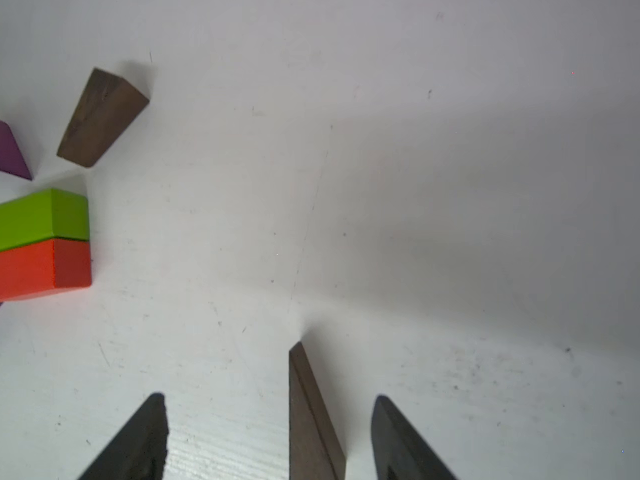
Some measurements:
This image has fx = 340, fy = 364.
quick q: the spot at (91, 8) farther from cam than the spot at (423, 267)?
yes
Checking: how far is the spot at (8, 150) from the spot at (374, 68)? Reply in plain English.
About 26.3 centimetres.
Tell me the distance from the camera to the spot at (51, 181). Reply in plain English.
About 22.0 centimetres.
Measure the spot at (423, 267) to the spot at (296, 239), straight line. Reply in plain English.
It comes to 6.9 centimetres.
